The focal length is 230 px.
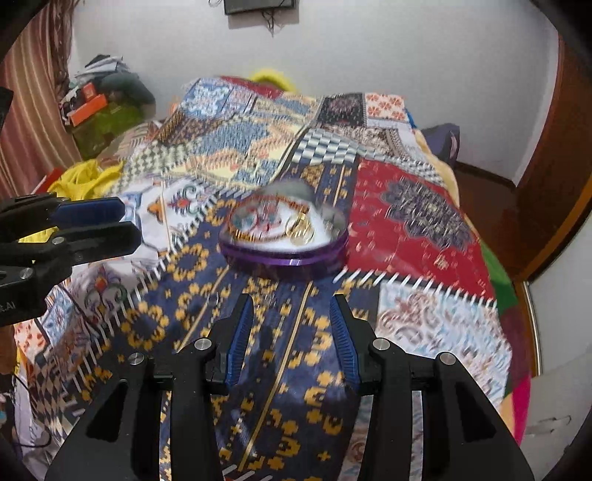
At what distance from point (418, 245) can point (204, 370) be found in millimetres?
189

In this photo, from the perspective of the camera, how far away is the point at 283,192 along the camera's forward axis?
0.704 feet

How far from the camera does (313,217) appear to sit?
0.196m

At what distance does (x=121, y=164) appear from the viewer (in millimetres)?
555

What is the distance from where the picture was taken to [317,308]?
15.4 centimetres

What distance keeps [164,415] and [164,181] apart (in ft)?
0.919

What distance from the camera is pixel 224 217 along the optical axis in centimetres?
23.6

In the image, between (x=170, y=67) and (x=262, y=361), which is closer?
(x=262, y=361)

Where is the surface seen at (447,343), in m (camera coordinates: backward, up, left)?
(-0.115, -0.066, -0.106)

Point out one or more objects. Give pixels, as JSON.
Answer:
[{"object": "wall screen", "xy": [258, 5]}]

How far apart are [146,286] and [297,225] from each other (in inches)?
5.69

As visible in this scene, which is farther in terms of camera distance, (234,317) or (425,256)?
(425,256)

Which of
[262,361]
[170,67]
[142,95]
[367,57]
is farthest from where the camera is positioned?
[142,95]

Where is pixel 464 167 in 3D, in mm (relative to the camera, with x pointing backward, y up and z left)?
(-1303, 602, -1360)

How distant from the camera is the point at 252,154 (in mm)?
308

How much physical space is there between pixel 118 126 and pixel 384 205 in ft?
5.758

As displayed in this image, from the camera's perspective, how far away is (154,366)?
0.064m

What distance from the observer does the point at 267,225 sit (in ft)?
0.638
